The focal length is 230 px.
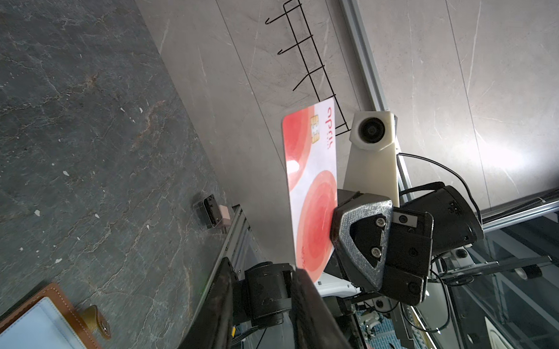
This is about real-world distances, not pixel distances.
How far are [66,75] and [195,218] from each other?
11.77 inches

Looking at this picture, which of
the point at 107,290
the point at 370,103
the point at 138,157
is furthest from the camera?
the point at 370,103

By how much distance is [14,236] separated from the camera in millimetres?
184

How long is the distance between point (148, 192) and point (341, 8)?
0.58m

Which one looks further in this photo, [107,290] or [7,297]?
[107,290]

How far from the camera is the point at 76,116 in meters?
0.27

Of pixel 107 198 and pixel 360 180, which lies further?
pixel 107 198

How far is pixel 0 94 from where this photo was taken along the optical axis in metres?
0.20

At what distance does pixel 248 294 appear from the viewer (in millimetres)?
394

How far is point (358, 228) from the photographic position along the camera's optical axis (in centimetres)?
18.2

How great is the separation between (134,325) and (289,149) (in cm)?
31.0

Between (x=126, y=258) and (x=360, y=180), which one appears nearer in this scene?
(x=360, y=180)

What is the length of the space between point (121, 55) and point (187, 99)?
0.755ft

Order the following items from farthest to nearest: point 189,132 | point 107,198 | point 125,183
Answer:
point 189,132, point 125,183, point 107,198

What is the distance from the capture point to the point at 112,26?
391 mm

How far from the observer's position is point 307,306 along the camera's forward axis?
0.08m

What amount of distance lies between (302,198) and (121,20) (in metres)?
0.56

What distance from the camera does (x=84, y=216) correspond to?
24.5cm

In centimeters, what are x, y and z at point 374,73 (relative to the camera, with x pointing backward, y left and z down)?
(-56.6, -23.4, -23.8)

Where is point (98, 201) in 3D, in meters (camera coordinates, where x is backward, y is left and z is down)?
(-0.267, 0.225, 0.031)

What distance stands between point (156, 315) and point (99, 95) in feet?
1.01

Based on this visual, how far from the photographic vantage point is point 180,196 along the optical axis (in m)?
0.43

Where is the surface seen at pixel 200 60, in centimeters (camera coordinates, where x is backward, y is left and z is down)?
(-59.1, 22.1, -29.6)
